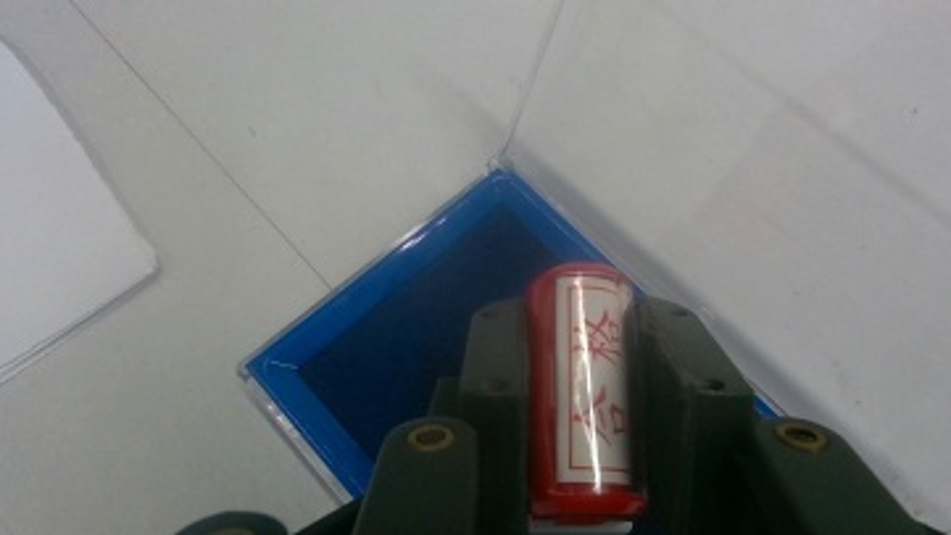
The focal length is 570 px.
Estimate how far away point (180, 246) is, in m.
0.16
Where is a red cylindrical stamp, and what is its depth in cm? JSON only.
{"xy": [586, 491], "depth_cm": 8.7}
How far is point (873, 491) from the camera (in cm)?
6.1
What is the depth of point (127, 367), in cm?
14.6
